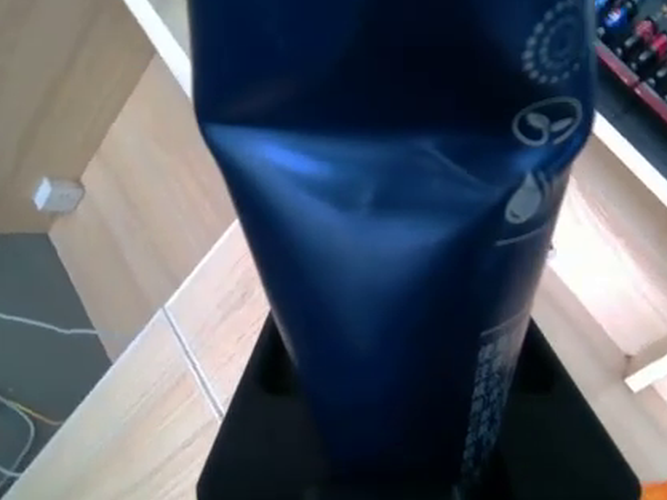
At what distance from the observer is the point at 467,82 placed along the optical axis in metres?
0.046

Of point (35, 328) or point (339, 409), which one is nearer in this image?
point (339, 409)

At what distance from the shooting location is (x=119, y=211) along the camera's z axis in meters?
1.254

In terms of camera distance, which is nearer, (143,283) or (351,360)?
(351,360)

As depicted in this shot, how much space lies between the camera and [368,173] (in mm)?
49

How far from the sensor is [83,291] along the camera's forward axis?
135.1 centimetres

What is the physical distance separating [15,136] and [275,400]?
1.297m

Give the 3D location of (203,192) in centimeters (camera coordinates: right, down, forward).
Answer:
(-26.3, -11.8, 108.6)

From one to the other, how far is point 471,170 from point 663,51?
0.528 m

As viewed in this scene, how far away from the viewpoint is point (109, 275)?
4.218ft

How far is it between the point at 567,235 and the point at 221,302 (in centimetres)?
52.5

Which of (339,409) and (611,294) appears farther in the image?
(611,294)

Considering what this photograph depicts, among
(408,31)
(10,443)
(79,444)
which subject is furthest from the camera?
(10,443)

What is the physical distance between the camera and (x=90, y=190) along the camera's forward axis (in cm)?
132.1

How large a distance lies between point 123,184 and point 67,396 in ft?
1.612

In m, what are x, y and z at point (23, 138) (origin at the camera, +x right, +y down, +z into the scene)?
(-0.673, -0.244, 1.167)

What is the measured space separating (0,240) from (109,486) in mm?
1113

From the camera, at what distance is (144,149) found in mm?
1198

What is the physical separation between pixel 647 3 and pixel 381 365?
54.1 cm

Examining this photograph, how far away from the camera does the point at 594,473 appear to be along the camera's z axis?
0.066m

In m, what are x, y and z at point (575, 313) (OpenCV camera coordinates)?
(0.305, 0.081, 0.650)

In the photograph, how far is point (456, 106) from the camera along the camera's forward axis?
47 mm

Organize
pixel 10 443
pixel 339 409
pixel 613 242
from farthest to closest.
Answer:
1. pixel 10 443
2. pixel 613 242
3. pixel 339 409
